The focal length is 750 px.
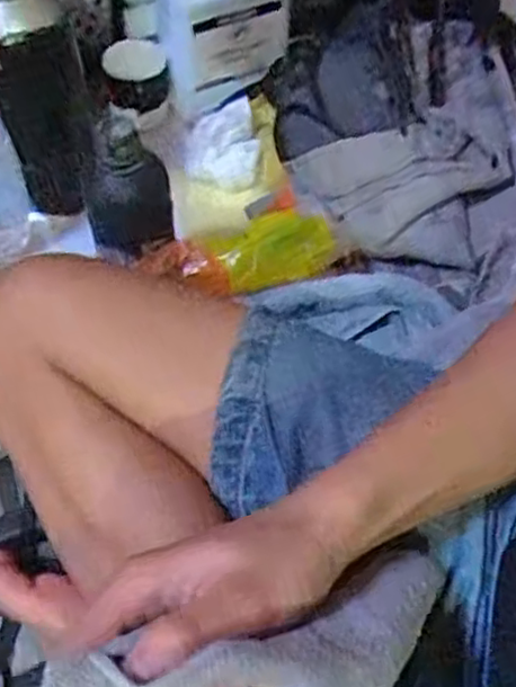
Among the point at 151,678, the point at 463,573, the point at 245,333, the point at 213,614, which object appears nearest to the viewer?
the point at 151,678

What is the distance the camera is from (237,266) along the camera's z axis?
0.58 m

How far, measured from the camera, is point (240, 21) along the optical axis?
0.77 meters

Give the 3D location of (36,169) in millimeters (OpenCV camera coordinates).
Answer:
(-217, -166, 751)

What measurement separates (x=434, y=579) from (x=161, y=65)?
1.908ft

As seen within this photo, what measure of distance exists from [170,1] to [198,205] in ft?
0.69

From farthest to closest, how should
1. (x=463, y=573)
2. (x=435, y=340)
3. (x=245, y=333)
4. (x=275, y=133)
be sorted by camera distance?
(x=275, y=133)
(x=435, y=340)
(x=245, y=333)
(x=463, y=573)

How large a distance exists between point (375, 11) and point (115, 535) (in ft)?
2.20

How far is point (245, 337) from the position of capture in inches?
17.85

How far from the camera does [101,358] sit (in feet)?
1.48

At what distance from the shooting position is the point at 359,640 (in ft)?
0.97

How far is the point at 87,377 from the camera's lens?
0.44 m

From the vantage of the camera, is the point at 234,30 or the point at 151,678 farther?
the point at 234,30

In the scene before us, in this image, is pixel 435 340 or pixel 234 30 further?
pixel 234 30

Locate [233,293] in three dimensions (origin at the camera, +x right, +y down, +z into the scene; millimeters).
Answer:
(-19, -35, 583)

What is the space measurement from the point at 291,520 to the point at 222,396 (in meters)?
0.14

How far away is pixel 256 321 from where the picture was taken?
0.46 meters

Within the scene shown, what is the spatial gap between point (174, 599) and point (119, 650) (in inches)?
1.36

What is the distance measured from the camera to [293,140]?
2.494ft

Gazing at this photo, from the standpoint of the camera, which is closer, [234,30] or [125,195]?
[125,195]

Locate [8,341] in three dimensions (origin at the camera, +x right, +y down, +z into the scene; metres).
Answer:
(-0.148, 0.000, 0.441)

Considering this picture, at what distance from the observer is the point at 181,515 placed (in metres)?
0.42

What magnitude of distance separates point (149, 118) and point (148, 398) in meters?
0.45
